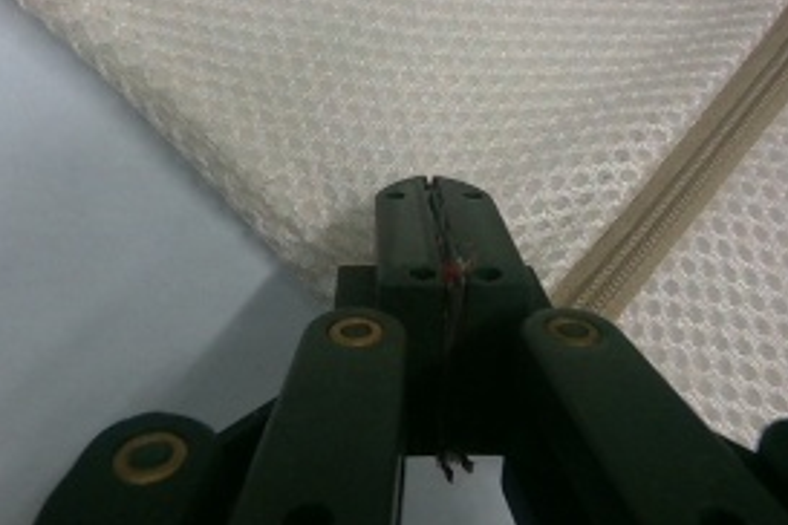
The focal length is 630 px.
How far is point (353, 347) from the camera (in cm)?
6.5
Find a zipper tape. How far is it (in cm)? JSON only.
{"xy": [737, 96], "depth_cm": 12.9}
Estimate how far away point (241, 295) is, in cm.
10.2
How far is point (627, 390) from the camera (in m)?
0.059
